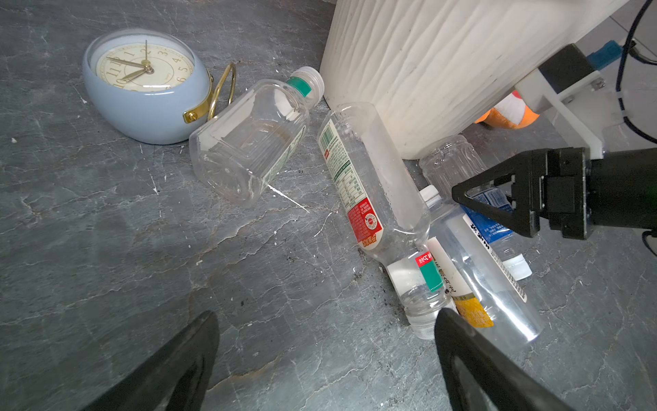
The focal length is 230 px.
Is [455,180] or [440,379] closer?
[440,379]

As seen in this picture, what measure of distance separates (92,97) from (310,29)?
1.050 feet

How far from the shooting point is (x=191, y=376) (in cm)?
8.0

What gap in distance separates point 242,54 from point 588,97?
1.162 ft

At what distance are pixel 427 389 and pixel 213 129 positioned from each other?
0.263 meters

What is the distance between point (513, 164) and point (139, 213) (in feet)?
1.017

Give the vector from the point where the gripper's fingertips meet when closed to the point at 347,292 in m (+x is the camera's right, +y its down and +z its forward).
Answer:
(0.018, 0.032, 0.115)

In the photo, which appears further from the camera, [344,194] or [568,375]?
[568,375]

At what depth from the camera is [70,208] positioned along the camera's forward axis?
0.543ft

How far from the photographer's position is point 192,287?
170 mm

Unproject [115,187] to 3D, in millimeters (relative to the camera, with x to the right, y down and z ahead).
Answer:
(-168, -6, 181)

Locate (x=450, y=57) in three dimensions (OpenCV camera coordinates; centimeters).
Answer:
(10.5, -10.9, 19.6)

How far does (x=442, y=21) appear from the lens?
0.590 feet

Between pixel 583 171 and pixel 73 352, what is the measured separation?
0.355 meters

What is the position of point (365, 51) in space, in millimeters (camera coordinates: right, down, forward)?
(38, -134, 230)

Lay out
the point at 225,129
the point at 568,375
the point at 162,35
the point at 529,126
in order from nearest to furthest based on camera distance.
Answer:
the point at 225,129 < the point at 162,35 < the point at 568,375 < the point at 529,126

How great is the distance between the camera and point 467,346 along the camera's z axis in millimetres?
73

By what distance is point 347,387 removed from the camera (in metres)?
0.176

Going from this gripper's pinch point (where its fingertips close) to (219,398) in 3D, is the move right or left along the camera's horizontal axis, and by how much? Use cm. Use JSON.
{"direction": "left", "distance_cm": 7.0}

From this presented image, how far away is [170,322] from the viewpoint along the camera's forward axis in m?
0.157

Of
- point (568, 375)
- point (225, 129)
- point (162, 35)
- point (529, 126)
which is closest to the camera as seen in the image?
point (225, 129)

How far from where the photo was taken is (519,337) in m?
0.195

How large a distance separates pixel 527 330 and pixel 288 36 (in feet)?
1.425

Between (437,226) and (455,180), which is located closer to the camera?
(437,226)

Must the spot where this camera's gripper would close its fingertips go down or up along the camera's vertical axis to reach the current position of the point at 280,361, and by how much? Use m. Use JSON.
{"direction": "down", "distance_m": 0.064}

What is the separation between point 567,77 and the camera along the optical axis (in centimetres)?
19.0

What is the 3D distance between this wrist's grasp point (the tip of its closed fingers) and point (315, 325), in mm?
106
